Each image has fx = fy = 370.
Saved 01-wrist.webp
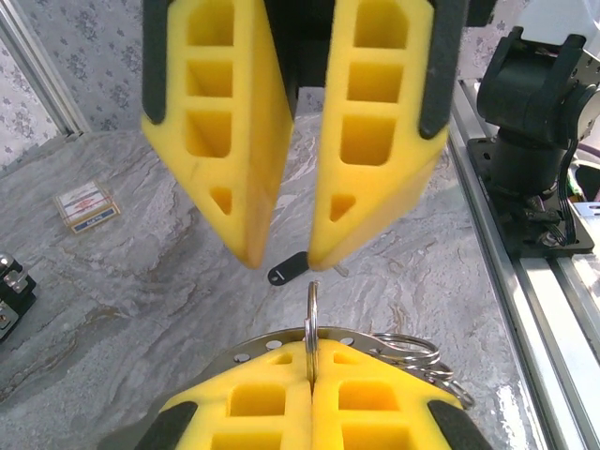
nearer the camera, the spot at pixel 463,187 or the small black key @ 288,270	the small black key @ 288,270
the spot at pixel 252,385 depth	71 mm
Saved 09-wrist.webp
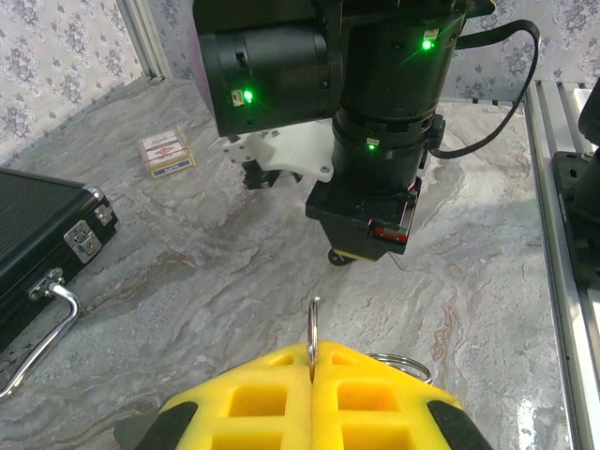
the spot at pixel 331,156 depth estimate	247 mm
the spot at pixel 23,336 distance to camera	327 mm
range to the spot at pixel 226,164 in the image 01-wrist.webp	78 mm
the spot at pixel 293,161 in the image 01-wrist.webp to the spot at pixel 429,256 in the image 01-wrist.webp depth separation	160 mm
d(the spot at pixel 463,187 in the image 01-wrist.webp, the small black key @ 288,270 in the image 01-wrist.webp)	222 mm
